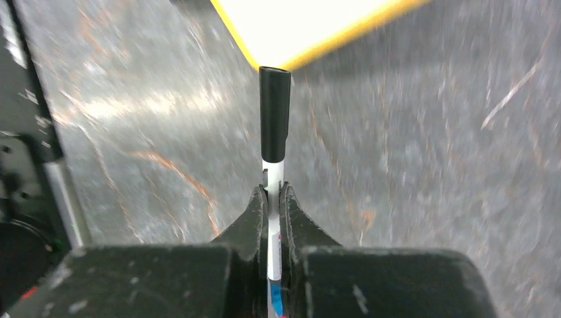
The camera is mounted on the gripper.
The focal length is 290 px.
[request] How far off is the black-capped white marker at pixel (273, 122) from whoever took this picture?
[reply] 4.6 in
[request] Estimate the distance between the camera and pixel (389, 126).
[reply] 9.9 in
[request] What's the camera's distance to pixel (19, 273)?
[reply] 8.6 in
[request] Under 7 in from the camera, pixel (305, 196)? Yes or no?
[reply] no
